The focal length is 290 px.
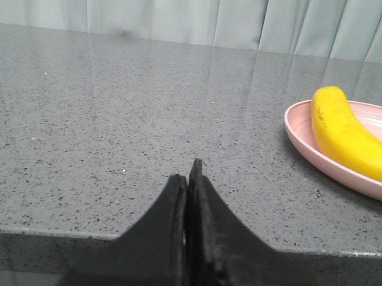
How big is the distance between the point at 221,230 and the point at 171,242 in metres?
0.014

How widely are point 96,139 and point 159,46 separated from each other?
1.510 feet

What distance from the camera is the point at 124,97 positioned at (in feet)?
1.277

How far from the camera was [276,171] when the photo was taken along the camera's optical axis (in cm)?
26.7

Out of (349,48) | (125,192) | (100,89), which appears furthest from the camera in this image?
(349,48)

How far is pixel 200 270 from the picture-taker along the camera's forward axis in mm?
70

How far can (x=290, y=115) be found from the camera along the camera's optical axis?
13.02 inches

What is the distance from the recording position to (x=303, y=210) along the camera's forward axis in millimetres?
224

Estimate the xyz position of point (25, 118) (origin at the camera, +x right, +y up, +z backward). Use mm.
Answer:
(-175, 11, -311)

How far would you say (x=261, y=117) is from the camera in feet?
1.230

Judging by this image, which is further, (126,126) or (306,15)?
(306,15)

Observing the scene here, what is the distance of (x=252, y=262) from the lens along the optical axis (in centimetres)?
6.0

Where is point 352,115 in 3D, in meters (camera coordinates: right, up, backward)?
(0.158, 0.014, -0.290)

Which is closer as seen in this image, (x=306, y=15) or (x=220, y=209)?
(x=220, y=209)

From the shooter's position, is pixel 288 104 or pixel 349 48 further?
pixel 349 48

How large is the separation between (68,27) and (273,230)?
723mm

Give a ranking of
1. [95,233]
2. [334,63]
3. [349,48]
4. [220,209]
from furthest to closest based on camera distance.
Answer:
[349,48]
[334,63]
[95,233]
[220,209]

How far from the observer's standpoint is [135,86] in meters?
0.433

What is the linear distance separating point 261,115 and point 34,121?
0.872 ft

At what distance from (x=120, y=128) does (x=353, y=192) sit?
0.228 meters

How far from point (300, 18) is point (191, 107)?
495 mm

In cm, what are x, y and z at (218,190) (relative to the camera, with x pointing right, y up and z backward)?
(2.2, -4.9, -23.5)

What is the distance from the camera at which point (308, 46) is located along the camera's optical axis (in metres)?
0.761
